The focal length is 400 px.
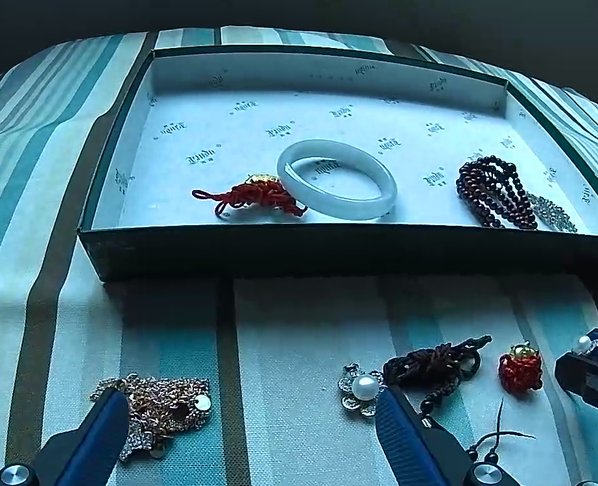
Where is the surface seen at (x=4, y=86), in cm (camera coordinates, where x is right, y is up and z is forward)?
(-35.0, 20.9, 36.5)

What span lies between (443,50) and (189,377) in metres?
0.847

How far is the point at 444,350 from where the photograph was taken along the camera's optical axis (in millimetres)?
154

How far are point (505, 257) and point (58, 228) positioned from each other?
0.243 m

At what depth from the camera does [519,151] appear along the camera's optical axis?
0.307 meters

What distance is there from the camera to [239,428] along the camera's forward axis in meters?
0.134

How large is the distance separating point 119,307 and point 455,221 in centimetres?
19.0

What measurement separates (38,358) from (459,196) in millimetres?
253

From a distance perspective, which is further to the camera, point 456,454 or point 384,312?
point 384,312

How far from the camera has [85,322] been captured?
15.4 centimetres

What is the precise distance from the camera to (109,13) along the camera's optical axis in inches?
23.49

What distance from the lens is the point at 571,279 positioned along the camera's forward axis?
0.694 ft

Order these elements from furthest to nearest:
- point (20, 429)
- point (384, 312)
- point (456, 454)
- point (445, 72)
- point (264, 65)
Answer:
point (445, 72), point (264, 65), point (384, 312), point (20, 429), point (456, 454)

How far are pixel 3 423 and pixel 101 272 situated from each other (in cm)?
8.1

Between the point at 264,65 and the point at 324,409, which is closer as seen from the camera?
the point at 324,409

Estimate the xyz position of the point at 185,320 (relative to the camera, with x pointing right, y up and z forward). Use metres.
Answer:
(-0.048, -0.033, 0.162)

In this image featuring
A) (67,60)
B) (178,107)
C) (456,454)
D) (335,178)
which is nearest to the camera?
(456,454)

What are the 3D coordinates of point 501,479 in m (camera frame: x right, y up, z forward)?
(0.045, -0.048, 0.066)

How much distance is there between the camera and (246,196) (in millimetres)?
202

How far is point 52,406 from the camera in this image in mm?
127

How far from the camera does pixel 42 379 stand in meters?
0.133

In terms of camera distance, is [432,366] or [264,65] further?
[264,65]

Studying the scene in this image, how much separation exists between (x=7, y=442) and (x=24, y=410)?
0.053 ft
